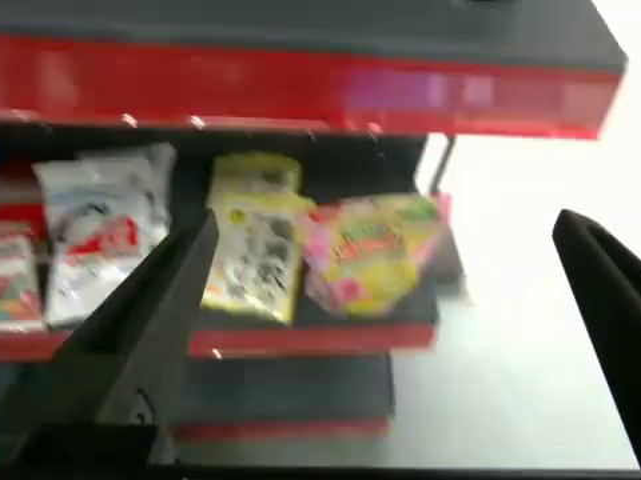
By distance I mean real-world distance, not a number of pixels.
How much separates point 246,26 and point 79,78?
85mm

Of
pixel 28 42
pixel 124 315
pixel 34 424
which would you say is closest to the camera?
pixel 34 424

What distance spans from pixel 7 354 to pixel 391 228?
0.52m

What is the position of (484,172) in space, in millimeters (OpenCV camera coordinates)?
(494, -201, 1287)

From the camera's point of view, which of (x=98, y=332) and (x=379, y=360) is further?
(x=379, y=360)

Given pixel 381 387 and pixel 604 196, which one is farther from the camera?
pixel 604 196

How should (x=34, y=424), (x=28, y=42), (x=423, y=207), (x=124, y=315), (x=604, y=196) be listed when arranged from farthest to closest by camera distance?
(x=604, y=196)
(x=423, y=207)
(x=28, y=42)
(x=124, y=315)
(x=34, y=424)

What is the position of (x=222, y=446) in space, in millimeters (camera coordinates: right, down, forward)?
(-199, 427, 923)

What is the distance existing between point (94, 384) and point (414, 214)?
1.391ft

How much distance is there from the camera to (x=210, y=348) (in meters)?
0.61

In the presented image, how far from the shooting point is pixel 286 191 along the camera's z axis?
2.204 feet

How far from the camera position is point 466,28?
0.803ft

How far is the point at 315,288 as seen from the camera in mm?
579

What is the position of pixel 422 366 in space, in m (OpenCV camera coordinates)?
(0.239, 0.293, 1.004)

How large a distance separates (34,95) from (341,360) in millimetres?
812

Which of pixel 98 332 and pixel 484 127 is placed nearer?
pixel 98 332

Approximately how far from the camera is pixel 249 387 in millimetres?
910

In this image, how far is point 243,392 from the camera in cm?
90.5

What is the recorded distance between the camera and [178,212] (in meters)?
0.68

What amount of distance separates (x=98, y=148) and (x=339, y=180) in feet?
1.24

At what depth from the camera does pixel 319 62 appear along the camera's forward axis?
22.6cm

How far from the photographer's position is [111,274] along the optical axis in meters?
0.59

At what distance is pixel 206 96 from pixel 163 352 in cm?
16.8
